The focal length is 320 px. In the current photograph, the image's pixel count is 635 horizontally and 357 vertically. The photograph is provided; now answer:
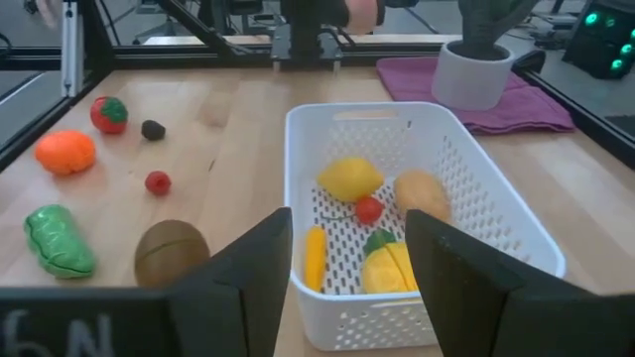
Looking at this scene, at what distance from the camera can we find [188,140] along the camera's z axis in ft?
1.336

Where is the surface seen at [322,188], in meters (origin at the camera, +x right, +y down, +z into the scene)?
(0.006, 0.013, 0.333)

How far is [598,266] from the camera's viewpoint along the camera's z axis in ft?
0.890

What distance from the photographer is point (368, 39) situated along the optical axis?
672 millimetres

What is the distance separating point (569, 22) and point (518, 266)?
174.22 inches

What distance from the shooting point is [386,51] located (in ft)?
2.026

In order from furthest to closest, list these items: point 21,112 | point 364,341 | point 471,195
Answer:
point 21,112, point 471,195, point 364,341

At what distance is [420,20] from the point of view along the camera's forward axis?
11.260ft

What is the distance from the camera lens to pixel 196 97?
49.7 cm

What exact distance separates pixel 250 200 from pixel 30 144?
1.042ft

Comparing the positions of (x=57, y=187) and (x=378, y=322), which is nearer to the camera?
(x=378, y=322)

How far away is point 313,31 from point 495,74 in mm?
299

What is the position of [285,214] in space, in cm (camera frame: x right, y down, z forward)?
(-1.0, 1.2, 10.0)

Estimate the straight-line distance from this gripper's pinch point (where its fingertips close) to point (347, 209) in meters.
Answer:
0.204

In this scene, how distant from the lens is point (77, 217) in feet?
0.998

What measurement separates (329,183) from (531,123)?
0.308 metres

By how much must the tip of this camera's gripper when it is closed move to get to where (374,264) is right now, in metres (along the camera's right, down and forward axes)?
(0.030, 0.044, 0.119)

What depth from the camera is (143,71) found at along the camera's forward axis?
0.572 metres

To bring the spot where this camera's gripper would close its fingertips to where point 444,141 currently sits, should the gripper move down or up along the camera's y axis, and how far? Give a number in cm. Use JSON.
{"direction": "up", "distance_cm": 5.1}

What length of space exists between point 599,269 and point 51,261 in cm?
44.2

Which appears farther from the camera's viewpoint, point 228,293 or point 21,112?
point 21,112

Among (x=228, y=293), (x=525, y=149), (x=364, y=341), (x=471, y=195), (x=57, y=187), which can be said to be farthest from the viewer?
(x=525, y=149)

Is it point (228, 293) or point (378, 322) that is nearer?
point (228, 293)

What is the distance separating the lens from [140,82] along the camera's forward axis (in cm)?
53.9

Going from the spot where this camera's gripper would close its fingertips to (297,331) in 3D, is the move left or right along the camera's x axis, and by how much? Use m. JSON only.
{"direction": "left", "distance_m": 0.024}

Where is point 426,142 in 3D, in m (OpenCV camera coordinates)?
(0.107, -0.033, 0.315)

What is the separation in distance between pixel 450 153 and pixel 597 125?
28.0 centimetres
